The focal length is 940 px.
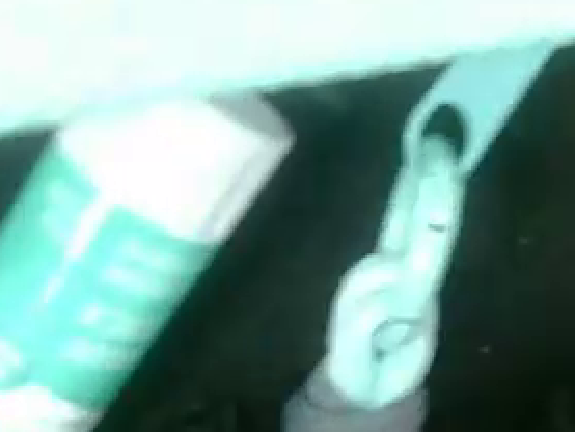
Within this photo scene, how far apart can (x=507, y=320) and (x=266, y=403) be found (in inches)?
1.29

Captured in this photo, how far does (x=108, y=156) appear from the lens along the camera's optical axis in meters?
0.097

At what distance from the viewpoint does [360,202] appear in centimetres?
11.3

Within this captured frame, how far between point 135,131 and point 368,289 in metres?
0.029

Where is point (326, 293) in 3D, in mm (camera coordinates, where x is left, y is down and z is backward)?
(-5, 10, -117)

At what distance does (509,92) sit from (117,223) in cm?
4.5

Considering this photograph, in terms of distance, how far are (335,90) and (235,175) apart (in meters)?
0.018

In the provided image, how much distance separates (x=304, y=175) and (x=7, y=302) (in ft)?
0.118

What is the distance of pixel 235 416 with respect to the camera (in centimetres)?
12.2

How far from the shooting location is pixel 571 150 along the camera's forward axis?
11.0 cm

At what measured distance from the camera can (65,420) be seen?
0.346 feet

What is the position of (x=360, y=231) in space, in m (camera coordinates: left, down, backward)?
(-0.009, 0.002, -0.114)

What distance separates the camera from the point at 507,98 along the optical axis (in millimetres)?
104

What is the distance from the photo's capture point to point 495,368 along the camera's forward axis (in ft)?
0.388

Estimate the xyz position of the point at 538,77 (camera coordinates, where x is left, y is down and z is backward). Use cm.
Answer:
(-2.9, -1.6, -10.8)

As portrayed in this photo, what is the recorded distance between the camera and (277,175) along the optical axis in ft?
0.366

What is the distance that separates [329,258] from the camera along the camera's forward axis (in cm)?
11.5
